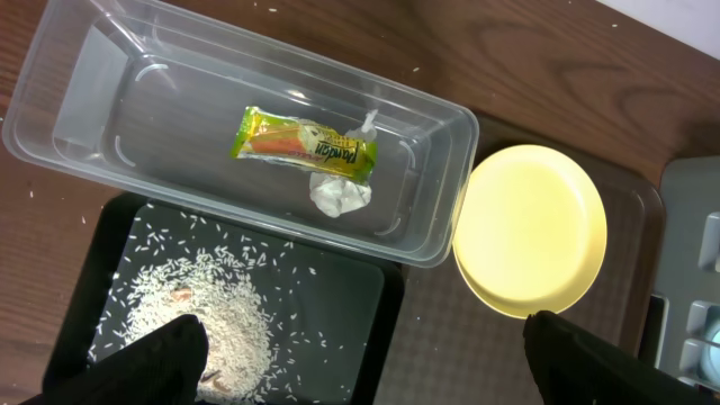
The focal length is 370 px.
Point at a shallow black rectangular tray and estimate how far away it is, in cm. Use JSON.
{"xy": [371, 326], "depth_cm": 37.9}
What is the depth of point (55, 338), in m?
0.326
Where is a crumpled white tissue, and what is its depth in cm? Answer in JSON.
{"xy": [340, 194], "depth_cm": 34.1}
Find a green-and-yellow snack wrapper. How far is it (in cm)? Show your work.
Position in the image: (304, 146)
Opposite edges: (239, 131), (376, 160)
Apparent span = sqrt((376 - 239)**2 + (160 - 131)**2) = 140 px
True span ~ 13.7 cm
Depth = focal length * true span / apparent span = 370 * 13.7 / 140 = 36.2 cm
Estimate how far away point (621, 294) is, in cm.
43.2
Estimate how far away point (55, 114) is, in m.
0.287
